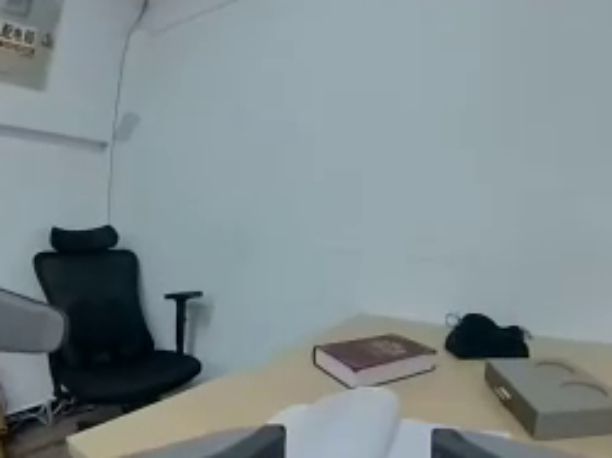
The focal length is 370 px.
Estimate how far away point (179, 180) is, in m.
1.62
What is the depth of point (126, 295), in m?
1.64
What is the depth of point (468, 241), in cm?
114.4
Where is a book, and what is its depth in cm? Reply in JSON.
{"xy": [370, 361], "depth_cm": 70.5}
